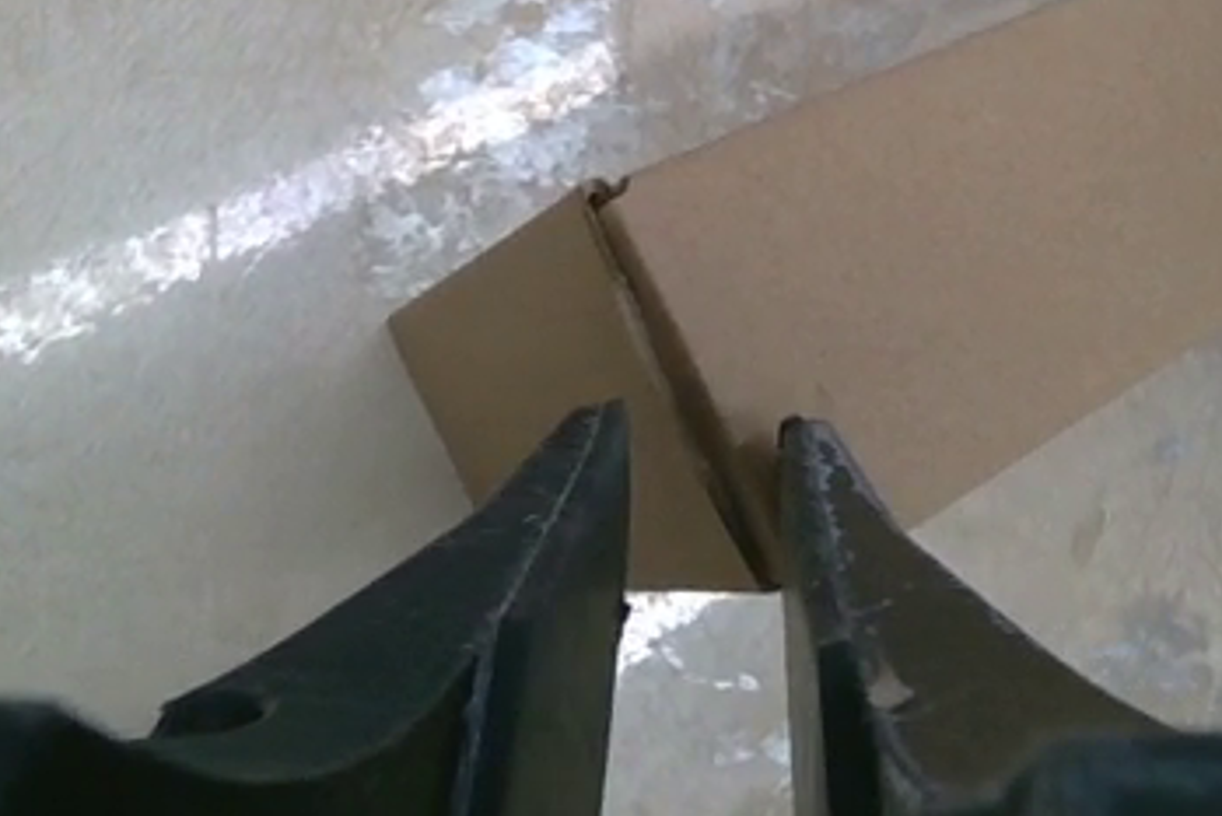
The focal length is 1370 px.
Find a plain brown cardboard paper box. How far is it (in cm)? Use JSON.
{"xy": [968, 243], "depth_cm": 17.2}
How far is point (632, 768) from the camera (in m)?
0.232
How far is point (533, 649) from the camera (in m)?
0.085
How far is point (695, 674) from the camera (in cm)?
24.1
